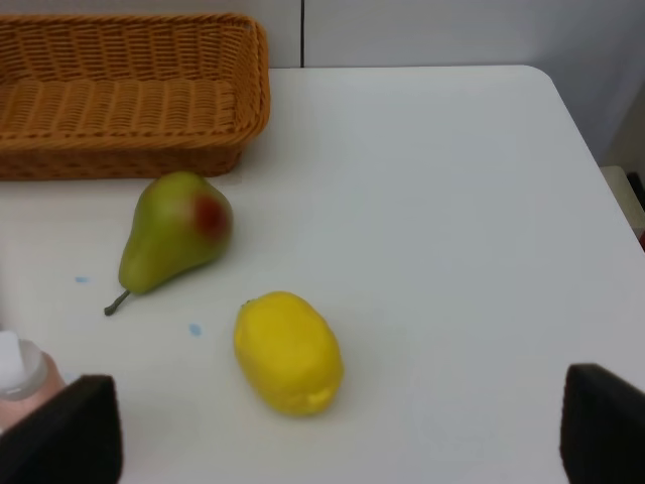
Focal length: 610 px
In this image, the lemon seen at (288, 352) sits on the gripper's left.
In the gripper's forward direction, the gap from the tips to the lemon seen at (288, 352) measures 8.3 in.
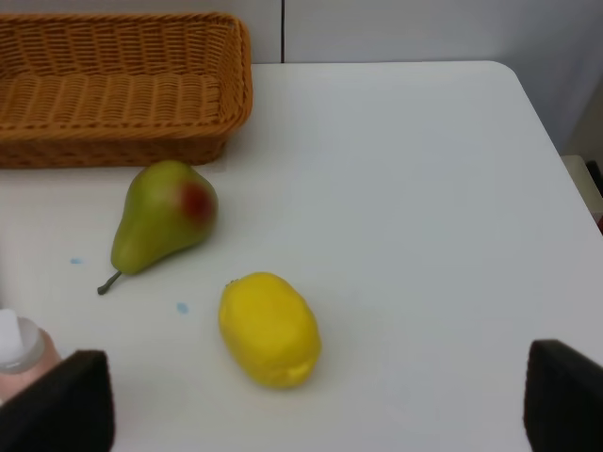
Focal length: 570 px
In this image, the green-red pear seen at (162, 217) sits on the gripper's left.
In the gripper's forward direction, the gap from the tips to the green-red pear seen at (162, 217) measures 12.0 in.
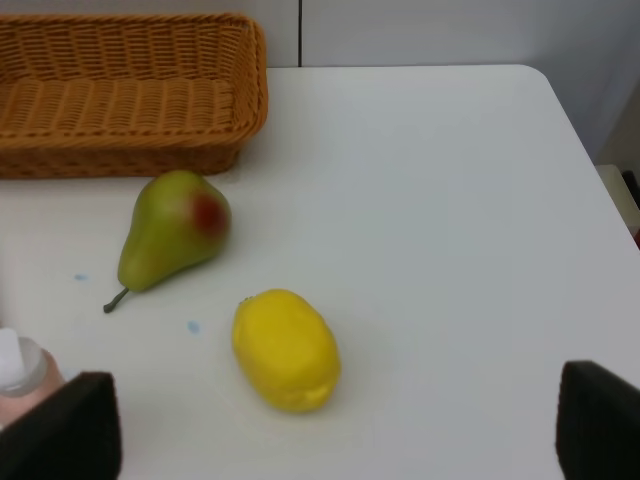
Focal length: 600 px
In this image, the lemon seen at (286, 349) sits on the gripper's left.
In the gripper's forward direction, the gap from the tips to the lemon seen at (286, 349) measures 8.3 in.
